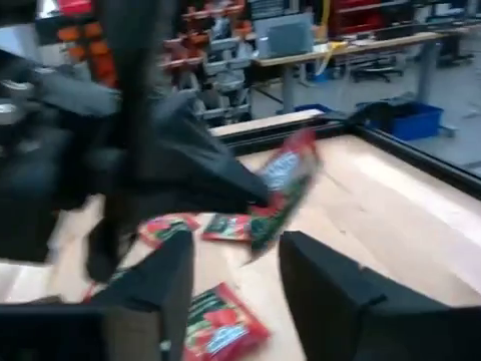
The forward offset of the red sachet at (226, 332) from the gripper's fingertips along the gripper's axis is 4.1 inches.
